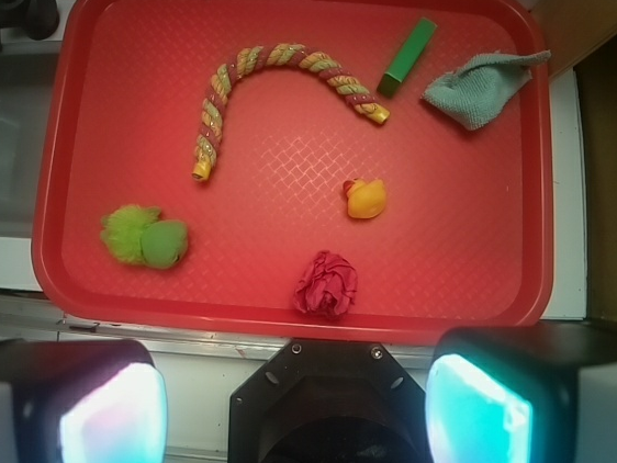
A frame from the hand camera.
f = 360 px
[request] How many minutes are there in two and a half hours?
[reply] There are 150 minutes in two and a half hours.
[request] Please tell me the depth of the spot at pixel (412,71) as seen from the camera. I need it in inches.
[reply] 12.0 inches
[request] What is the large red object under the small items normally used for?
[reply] Carrying or holding things
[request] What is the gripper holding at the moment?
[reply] Nothing
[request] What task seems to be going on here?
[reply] A gripper seems to be set up to pick up small objects from a surface.
